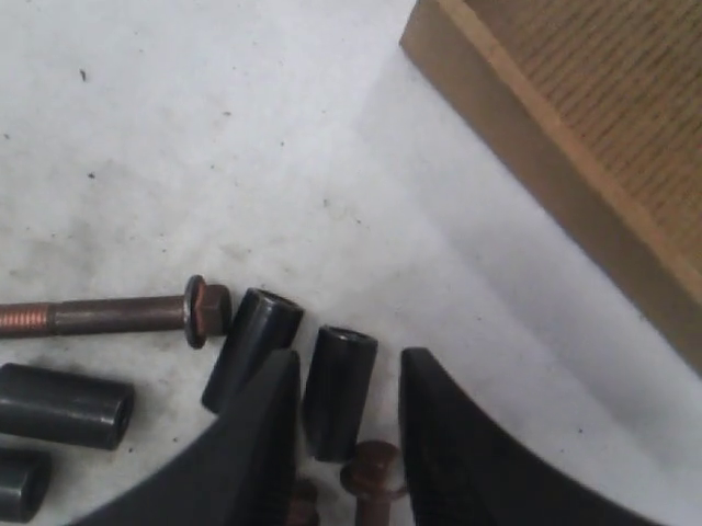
- The spot at (432, 509) or the spot at (460, 294): which one is farther away from the camera? Return JSON.
- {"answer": "spot at (460, 294)"}
- What's the 3D distance the spot at (432, 509) to the spot at (522, 376)? Use mm. Return JSON.
- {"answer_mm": 88}
- What's the camera depth reading for the spot at (195, 116)? Use mm. Return JSON.
- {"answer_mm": 159}
- distance the spot at (460, 294) and the spot at (295, 233)
Use mm. Return JSON.
- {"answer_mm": 54}
- distance camera the spot at (351, 427)
Use mm. Return JSON.
- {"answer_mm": 149}
- At what distance from the camera does the spot at (522, 376) appear? Use mm. Return JSON.
- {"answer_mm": 168}
- How far does the spot at (240, 271) lie from the point of view of this shot? Use mm. Return JSON.
- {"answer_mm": 160}
- How far is the spot at (295, 233) from where the picture was taken? Use mm. Return JSON.
- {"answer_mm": 162}
